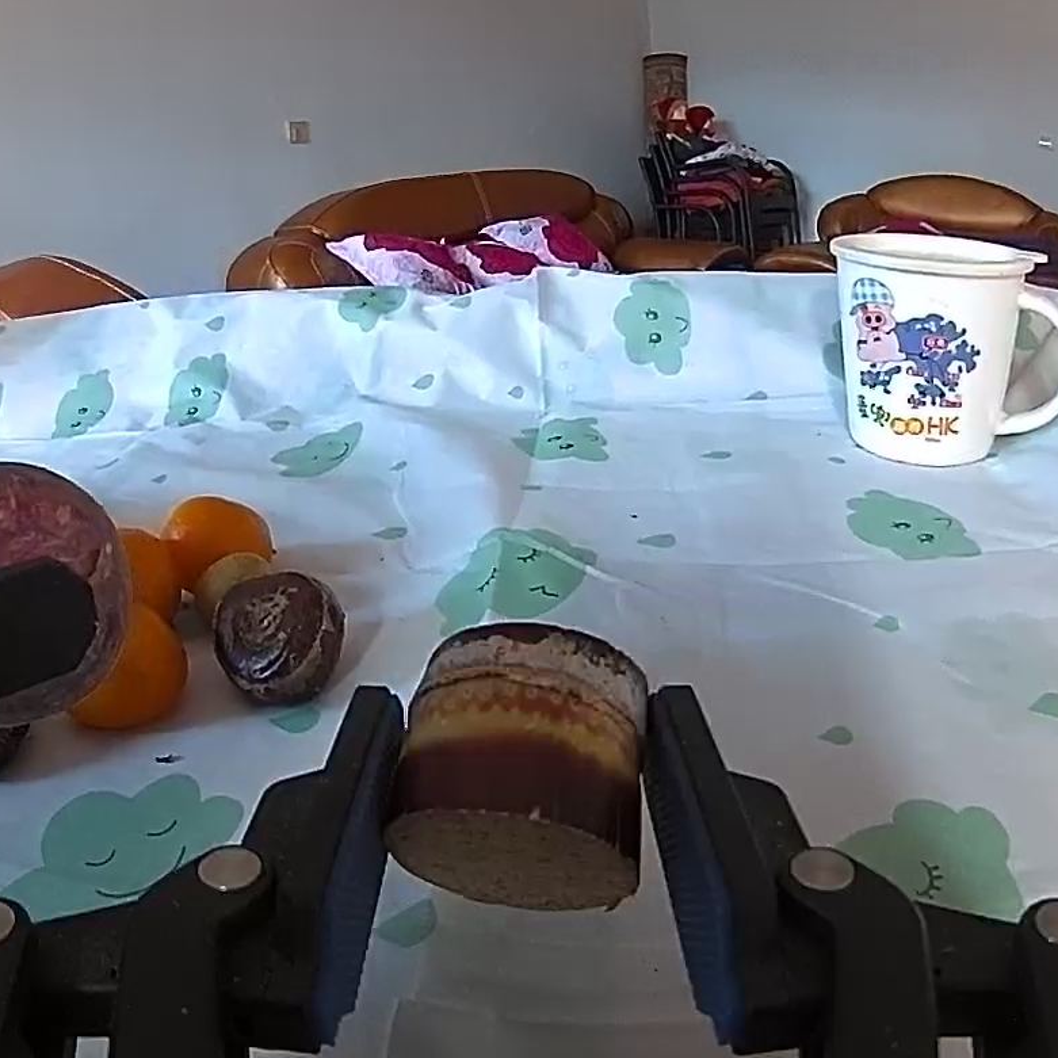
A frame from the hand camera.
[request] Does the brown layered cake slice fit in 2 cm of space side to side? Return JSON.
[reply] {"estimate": false}
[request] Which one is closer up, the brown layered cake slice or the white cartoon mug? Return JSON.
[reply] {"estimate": "brown layered cake slice"}
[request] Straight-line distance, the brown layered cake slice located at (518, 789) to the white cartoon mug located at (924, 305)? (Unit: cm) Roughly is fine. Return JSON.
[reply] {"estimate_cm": 31}
